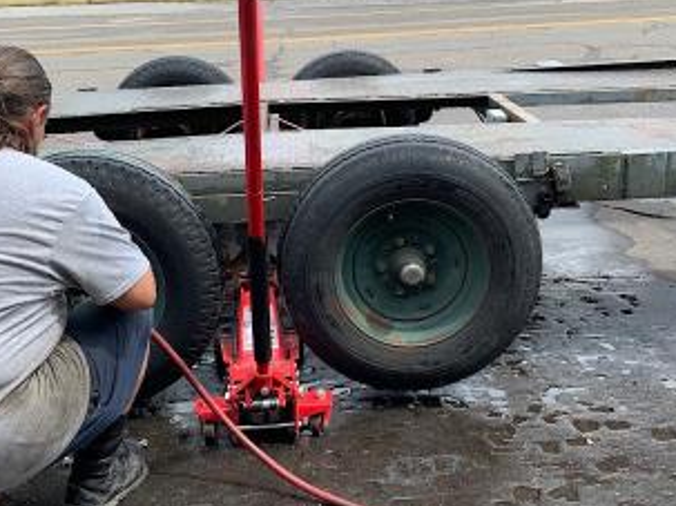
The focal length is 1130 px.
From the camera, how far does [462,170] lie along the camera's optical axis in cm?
374

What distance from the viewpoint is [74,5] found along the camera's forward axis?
22.2 meters

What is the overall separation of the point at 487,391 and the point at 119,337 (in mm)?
1561

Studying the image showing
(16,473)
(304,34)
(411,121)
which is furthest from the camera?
(304,34)

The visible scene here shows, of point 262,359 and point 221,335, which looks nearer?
point 262,359

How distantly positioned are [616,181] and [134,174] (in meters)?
1.73

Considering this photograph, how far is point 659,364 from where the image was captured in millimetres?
4385

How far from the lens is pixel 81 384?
9.90 ft

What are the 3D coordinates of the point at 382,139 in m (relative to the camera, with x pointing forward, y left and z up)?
(3.82, -0.15, 0.38)

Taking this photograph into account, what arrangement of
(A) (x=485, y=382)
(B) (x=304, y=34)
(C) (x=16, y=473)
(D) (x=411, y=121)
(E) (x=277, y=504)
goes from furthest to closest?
(B) (x=304, y=34) → (D) (x=411, y=121) → (A) (x=485, y=382) → (E) (x=277, y=504) → (C) (x=16, y=473)

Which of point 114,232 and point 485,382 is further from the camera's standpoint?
point 485,382

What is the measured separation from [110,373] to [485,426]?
1388 millimetres

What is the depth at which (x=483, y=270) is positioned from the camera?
389 cm

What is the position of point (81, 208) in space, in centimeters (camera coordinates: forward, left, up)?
(280, 64, 11)

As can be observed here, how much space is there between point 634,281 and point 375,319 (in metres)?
1.84

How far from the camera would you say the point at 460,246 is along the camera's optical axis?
393 cm

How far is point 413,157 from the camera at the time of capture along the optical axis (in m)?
3.75

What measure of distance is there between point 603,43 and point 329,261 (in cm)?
976

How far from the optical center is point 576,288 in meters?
5.26

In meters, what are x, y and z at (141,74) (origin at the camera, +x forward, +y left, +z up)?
(6.64, 1.16, 1.06)

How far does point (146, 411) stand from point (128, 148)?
1.09m

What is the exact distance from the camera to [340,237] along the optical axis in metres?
3.77

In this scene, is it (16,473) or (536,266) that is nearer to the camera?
(16,473)
